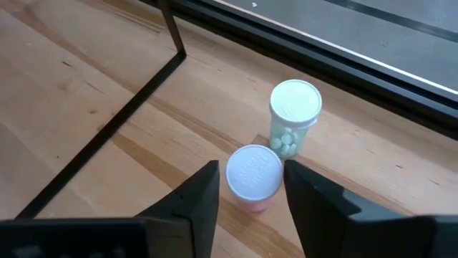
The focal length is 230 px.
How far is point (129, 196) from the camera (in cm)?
16.4
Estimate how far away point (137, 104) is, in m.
0.199
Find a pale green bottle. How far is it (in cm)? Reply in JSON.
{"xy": [293, 117], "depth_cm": 11.4}
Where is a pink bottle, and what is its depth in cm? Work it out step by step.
Position in the image: (254, 188)
Edges: (237, 199), (269, 148)
Span in pixels = sqrt((269 - 237)**2 + (199 - 148)**2) = 60 px
True span ~ 2.8 cm
Distance = focal length * true span / span in pixels = 230 * 2.8 / 60 = 10.7 cm
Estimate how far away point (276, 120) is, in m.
0.120
